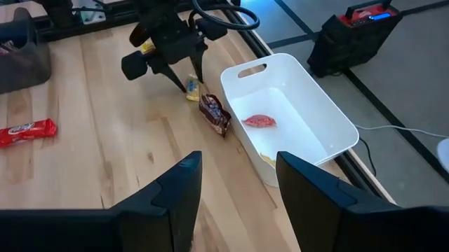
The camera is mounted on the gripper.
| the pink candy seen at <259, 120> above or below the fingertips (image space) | Above. |
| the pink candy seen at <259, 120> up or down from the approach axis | Down. |
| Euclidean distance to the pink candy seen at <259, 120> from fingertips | 0.288m. |
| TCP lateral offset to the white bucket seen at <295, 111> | 0.120m to the right. |
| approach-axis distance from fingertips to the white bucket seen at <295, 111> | 0.308m. |
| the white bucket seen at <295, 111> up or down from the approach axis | Down. |
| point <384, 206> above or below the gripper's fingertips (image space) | Below. |
